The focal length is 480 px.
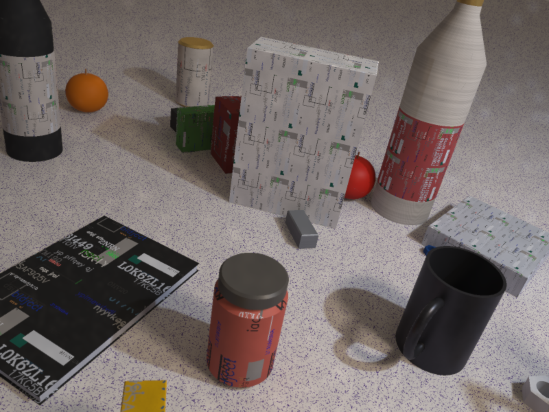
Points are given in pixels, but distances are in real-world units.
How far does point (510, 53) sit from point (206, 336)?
6.304 ft

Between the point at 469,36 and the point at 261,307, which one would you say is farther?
the point at 469,36

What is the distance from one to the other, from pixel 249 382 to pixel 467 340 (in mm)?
205

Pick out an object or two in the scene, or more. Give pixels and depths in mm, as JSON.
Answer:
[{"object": "box", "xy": [493, 239], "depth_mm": 638}, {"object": "bottle", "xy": [431, 116], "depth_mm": 614}, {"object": "can", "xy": [193, 71], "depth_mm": 905}, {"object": "block", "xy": [301, 229], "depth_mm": 609}]

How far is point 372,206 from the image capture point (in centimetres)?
72.5

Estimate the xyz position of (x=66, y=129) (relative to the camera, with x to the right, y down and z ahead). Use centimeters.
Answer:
(-34.0, -12.5, 79.2)

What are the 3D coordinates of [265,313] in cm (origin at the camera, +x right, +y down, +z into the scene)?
(-0.7, 8.4, 37.8)

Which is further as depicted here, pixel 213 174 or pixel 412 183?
pixel 213 174

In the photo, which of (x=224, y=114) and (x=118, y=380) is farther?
(x=224, y=114)

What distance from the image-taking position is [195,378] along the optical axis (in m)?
0.427

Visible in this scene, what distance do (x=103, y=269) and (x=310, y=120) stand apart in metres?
0.294

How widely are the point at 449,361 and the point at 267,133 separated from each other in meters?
0.335

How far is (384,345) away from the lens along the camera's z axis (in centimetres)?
49.4

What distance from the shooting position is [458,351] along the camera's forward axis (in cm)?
45.4

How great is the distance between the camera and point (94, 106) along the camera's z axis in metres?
0.838

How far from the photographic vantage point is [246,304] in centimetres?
37.0

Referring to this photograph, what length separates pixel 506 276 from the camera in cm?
59.4

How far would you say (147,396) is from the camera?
0.998ft
